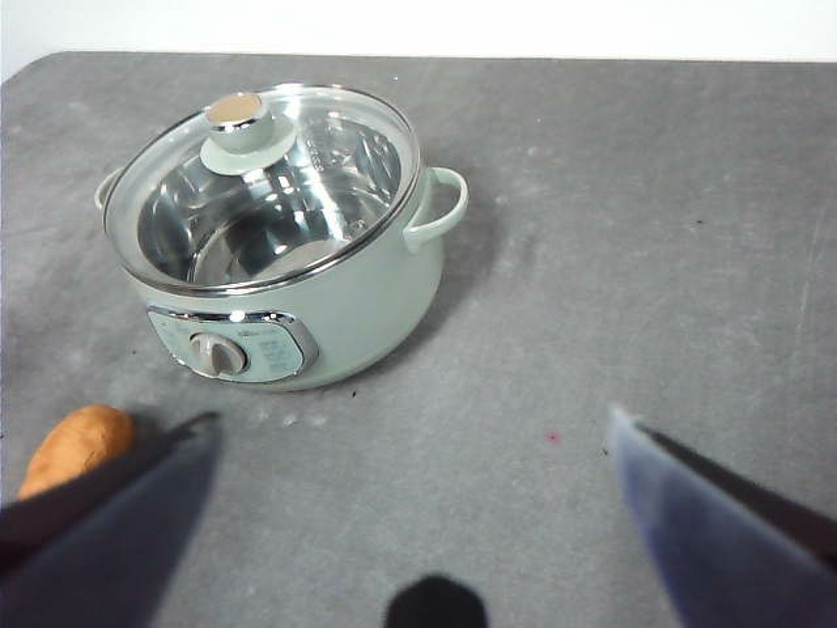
the knob at pixel 219,356 width, estimated (millimeters) = 37
farther item, the knob at pixel 219,356 vs the pot at pixel 277,225 = pot
the pot at pixel 277,225 width across (millimeters) = 219
